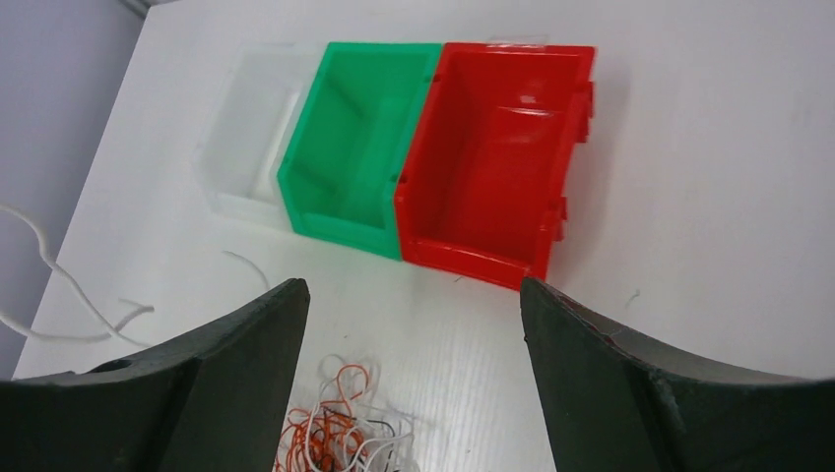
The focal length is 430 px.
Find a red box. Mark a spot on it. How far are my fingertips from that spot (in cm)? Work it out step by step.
Where the fingertips would meet: at (410, 285), depth ≈ 15.0 cm
Red box: at (480, 202), depth ≈ 38.2 cm
Forward = object depth - fingertip depth = 38.2 - 15.0 = 23.2 cm
Right of the fingertips ≈ 5.9 cm
Down from the fingertips ≈ -4.9 cm
Total distance = √(forward² + right² + down²) = √(23.2² + 5.9² + (-4.9)²) = 24.4 cm
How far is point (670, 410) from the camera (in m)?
0.06
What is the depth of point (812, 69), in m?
0.32
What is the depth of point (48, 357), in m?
0.55
